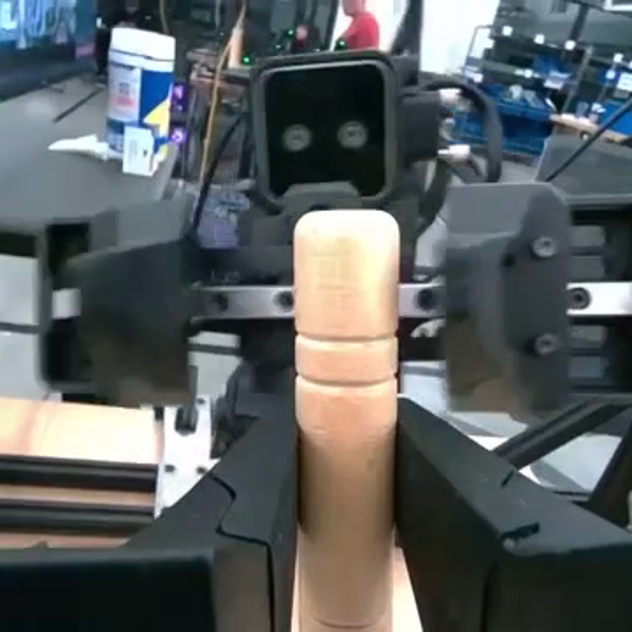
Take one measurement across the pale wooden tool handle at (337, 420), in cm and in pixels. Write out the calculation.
True size: about 1.6 cm
Edges: (298, 420), (396, 422)
Apparent size = sqrt((396 - 298)^2 + (422 - 420)^2) = 98 px
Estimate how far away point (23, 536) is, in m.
0.472
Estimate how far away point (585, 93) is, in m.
4.595
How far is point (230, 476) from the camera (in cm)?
7.4
